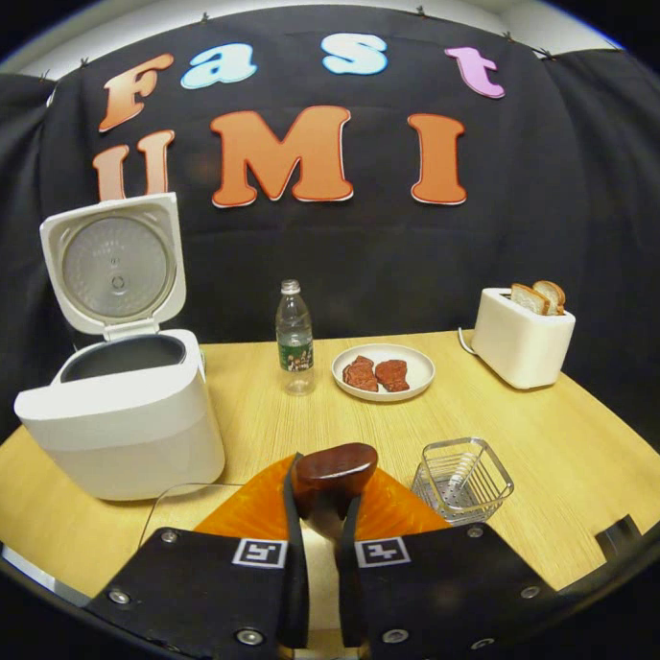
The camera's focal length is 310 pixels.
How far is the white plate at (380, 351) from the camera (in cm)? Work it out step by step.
True size: about 20.0 cm
Opposite edges: (332, 372), (434, 372)
Apparent size = 434 - 332 = 102 px
Depth = focal length * true size / apparent size = 310 * 20.0 / 102 = 60.8 cm
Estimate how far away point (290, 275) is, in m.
0.795
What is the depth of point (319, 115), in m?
0.623
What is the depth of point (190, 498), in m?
0.283
